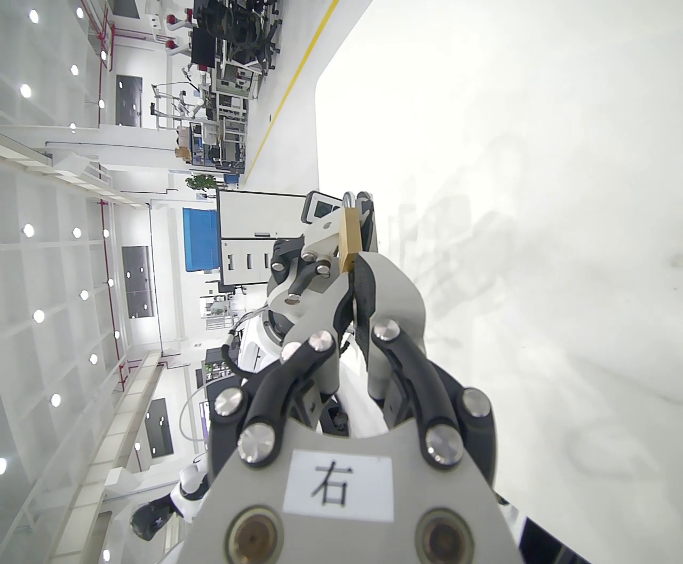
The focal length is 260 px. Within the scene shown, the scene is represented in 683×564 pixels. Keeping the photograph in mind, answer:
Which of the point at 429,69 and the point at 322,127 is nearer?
the point at 429,69

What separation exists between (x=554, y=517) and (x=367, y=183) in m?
0.424

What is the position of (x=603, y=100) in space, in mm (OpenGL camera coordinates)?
(162, 105, -150)

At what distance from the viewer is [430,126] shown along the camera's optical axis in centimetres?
27.9

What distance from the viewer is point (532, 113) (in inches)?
7.43

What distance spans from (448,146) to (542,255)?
0.141 metres

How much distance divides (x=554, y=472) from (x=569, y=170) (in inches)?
9.38

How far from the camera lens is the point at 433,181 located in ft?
0.930

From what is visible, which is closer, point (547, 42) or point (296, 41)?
point (547, 42)

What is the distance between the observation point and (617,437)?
0.157 m

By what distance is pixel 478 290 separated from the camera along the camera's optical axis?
0.806 feet

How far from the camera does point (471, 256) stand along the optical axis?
0.818 ft

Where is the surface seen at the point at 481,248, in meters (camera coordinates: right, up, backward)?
(0.126, 0.017, -0.239)

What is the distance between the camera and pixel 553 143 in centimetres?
17.9

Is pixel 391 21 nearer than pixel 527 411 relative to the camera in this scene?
No

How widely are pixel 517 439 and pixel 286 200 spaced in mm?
2104

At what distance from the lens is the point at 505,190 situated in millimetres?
214
